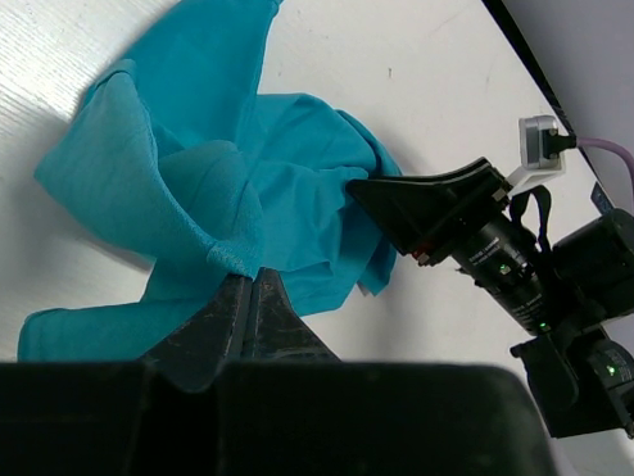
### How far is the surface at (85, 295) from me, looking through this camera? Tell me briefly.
The depth is 14.2 in.

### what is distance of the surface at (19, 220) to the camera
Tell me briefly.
It's 12.9 in away.

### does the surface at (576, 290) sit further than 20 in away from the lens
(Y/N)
N

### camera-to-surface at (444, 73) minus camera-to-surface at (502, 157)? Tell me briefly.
Close to -3.6 in.

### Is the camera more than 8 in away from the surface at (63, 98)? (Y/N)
Y

